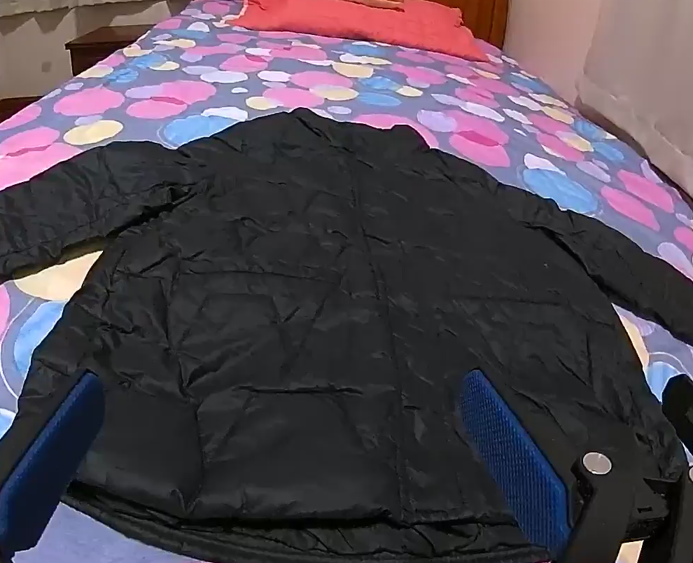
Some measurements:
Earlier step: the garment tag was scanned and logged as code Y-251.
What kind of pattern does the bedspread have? It has overlapping pink, blue, yellow and pale round spots on a greyish-purple background.
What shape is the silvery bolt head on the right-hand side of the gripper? Round
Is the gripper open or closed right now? The gripper is open, with its two blue pads held well apart.
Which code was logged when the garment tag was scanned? The garment tag was logged as code Y-251.
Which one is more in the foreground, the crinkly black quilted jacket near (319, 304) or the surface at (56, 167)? The crinkly black quilted jacket near (319, 304).
